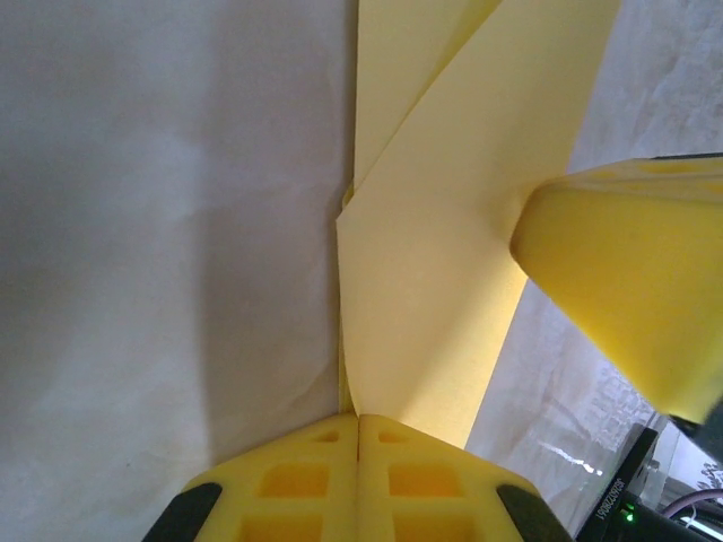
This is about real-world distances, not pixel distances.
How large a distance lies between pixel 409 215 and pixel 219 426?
1.99 inches

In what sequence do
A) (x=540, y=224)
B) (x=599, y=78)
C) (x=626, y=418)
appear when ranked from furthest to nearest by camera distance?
(x=626, y=418)
(x=599, y=78)
(x=540, y=224)

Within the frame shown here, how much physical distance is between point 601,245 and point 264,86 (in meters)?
0.06

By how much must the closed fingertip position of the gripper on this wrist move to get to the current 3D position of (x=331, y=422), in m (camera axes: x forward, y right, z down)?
(-0.008, -0.005, -0.006)

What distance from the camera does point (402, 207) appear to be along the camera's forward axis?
0.09 meters

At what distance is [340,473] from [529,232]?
5.2cm

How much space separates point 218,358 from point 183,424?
11 millimetres

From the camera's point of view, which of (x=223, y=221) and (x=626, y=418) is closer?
(x=223, y=221)

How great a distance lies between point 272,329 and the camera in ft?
0.24

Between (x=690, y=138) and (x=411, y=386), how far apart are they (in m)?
0.23

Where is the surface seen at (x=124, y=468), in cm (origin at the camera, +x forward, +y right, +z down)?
(6.1, -3.2, 2.7)

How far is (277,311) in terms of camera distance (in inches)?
2.86

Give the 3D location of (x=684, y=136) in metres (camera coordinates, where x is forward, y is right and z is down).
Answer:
(0.222, 0.167, -0.070)

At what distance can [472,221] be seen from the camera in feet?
0.33

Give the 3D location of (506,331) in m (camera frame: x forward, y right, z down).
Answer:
(0.131, 0.045, 0.017)

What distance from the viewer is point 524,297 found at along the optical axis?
13.8 cm

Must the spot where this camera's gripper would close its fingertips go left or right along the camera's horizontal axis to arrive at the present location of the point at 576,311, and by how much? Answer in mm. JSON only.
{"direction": "right", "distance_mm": 36}

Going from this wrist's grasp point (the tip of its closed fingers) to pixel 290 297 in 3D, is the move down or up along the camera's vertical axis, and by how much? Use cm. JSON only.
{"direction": "up", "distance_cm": 3.0}

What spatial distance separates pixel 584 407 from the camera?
0.731 feet

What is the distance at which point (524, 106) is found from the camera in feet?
0.35

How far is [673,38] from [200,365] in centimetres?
21.2

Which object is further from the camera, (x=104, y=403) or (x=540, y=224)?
(x=540, y=224)

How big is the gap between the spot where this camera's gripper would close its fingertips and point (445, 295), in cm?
3.7

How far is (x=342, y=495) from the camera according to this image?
0.06 metres

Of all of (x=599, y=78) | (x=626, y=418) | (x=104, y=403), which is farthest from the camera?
(x=626, y=418)

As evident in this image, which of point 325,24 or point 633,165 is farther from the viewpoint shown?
point 633,165

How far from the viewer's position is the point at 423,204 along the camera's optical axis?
88 millimetres
